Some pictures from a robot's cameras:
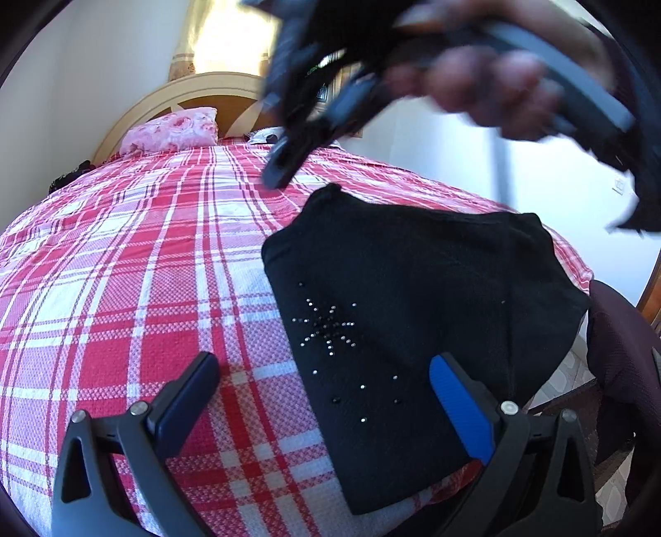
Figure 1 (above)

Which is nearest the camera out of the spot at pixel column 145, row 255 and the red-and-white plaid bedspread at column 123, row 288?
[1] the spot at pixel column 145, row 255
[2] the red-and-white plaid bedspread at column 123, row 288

[2] the red-and-white plaid bedspread at column 123, row 288

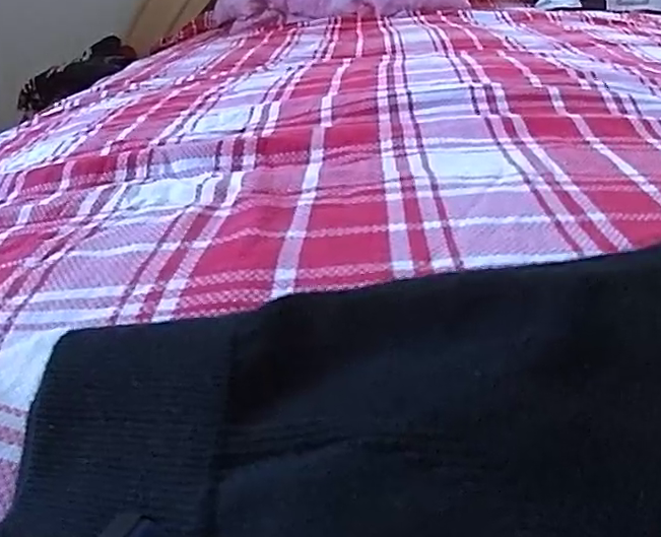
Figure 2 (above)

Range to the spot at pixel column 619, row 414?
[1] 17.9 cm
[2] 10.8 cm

[2] 10.8 cm

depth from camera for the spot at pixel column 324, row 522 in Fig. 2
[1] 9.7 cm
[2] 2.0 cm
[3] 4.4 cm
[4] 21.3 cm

[1] 9.7 cm

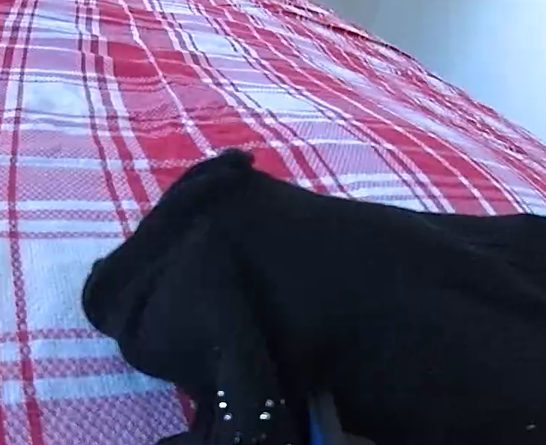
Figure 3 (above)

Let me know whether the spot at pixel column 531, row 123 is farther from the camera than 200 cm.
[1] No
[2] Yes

[1] No

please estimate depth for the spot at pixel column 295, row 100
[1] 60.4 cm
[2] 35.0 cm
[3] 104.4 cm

[2] 35.0 cm

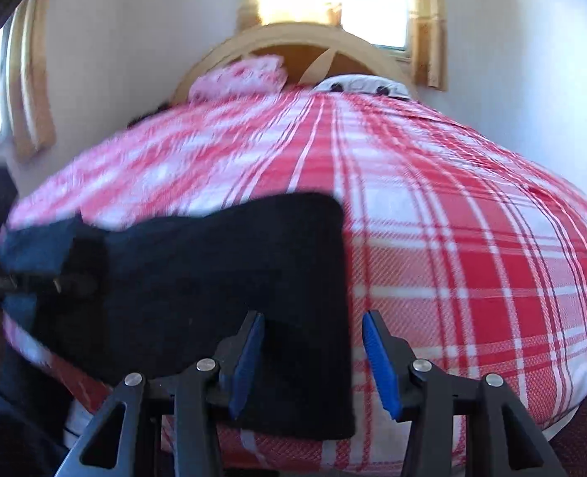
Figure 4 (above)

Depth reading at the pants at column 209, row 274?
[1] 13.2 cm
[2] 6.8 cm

[1] 13.2 cm

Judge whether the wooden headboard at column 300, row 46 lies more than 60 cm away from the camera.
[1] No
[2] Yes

[2] Yes

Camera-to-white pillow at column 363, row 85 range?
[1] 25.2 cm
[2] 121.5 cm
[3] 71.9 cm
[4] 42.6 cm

[2] 121.5 cm

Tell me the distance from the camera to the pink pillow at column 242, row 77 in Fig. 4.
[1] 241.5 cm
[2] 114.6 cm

[2] 114.6 cm

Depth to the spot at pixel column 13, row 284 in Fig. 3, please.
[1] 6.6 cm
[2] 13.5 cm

[2] 13.5 cm

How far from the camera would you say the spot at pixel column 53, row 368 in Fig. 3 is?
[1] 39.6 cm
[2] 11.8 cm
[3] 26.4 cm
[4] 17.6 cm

[2] 11.8 cm

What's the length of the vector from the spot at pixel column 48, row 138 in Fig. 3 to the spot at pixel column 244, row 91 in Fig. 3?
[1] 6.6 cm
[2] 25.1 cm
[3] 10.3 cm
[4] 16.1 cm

[4] 16.1 cm

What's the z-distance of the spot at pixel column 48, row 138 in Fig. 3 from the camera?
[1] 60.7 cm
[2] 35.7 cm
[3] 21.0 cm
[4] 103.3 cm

[3] 21.0 cm

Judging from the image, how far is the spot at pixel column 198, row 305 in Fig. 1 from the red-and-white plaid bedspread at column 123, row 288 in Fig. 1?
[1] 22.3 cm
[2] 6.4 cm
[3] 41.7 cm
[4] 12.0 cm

[2] 6.4 cm

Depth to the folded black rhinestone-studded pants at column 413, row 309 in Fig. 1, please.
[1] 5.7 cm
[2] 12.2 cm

[2] 12.2 cm

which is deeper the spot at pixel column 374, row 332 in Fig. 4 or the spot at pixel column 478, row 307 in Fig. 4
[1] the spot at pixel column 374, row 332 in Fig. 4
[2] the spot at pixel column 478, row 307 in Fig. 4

[2] the spot at pixel column 478, row 307 in Fig. 4

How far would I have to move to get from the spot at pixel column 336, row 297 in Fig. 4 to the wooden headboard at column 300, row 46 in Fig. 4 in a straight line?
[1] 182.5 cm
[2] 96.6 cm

[1] 182.5 cm

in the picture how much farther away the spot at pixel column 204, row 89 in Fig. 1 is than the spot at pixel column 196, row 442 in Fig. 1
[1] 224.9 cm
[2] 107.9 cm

[2] 107.9 cm

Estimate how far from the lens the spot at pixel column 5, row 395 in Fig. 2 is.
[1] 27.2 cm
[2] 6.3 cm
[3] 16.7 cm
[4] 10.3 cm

[3] 16.7 cm

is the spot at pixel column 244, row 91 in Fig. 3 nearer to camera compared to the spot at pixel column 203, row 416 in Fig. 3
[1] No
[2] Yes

[1] No

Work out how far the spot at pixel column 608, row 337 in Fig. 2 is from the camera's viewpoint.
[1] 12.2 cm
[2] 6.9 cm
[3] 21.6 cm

[1] 12.2 cm

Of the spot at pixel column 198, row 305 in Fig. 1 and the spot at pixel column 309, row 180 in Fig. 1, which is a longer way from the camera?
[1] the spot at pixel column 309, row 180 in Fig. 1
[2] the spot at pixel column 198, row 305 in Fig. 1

[1] the spot at pixel column 309, row 180 in Fig. 1

